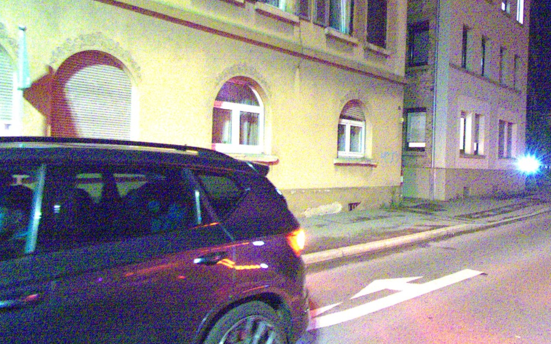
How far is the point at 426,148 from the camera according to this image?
16.5m

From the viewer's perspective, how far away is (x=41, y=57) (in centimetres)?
636

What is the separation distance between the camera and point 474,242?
8.37 metres

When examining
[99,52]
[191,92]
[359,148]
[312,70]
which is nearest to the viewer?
[99,52]

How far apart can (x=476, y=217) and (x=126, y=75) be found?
937cm

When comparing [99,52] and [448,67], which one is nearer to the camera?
[99,52]

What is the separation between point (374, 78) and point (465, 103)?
6.12m

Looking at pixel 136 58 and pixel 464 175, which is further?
pixel 464 175

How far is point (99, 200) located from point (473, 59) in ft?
58.1

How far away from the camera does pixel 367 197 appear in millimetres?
12336

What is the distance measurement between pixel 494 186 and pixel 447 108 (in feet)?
16.9

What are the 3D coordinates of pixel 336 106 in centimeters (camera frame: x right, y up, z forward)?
(155, 162, 1128)

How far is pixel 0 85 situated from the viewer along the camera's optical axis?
244 inches

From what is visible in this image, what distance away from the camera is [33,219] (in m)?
2.79

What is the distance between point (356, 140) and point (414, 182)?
4.83m

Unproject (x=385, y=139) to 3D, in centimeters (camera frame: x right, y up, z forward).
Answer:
(325, 93, 1300)

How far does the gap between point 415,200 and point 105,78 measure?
11.5 meters

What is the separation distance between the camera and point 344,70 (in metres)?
11.5

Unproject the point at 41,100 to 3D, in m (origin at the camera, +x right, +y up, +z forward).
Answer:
(-3.41, 1.01, 6.38)

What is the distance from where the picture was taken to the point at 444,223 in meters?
10.0

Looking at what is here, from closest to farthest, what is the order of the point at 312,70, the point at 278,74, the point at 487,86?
the point at 278,74, the point at 312,70, the point at 487,86

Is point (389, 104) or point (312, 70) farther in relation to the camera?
point (389, 104)

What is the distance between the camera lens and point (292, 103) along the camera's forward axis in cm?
1013
